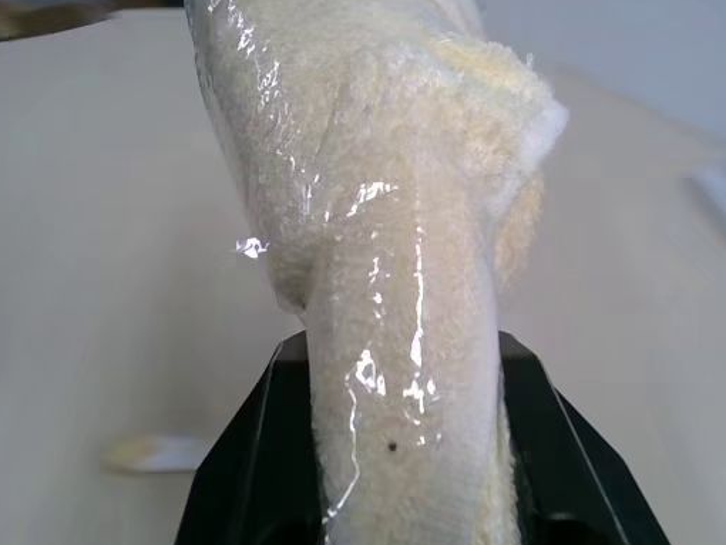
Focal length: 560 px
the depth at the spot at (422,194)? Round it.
6 centimeters

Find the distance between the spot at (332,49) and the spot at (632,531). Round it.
7 centimeters

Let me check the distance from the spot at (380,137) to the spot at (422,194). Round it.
1 centimeter

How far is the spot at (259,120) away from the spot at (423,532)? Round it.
6 centimeters

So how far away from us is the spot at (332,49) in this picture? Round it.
8 centimeters

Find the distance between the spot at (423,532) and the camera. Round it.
5 centimeters

